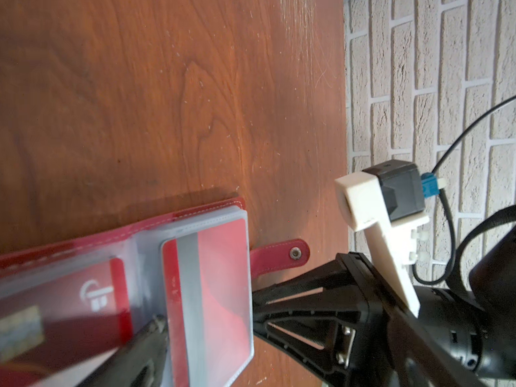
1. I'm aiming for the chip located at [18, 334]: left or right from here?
left
